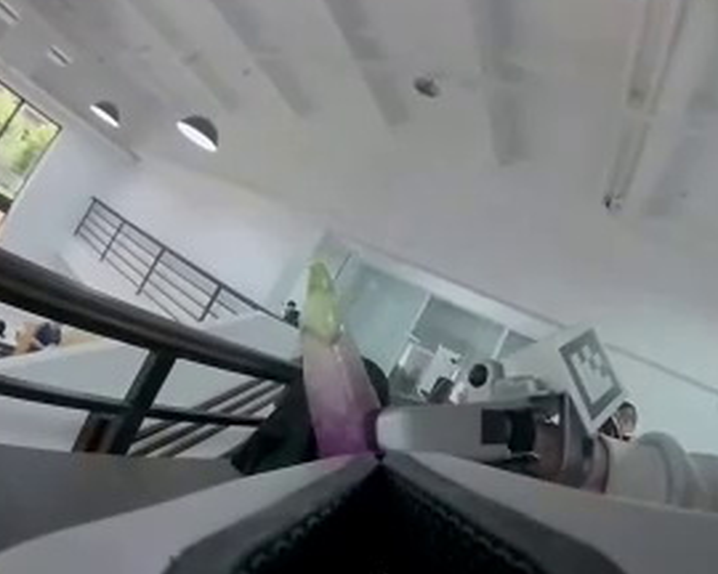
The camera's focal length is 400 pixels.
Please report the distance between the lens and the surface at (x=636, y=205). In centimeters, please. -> 309.8 centimeters
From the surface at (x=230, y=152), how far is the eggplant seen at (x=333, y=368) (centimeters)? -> 629.5 centimeters
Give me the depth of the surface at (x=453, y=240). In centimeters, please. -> 415.2 centimeters
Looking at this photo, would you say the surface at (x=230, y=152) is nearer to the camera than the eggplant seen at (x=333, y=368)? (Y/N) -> N
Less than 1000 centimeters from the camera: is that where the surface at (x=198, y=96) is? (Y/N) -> Y
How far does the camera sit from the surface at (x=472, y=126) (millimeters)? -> 3828 millimeters
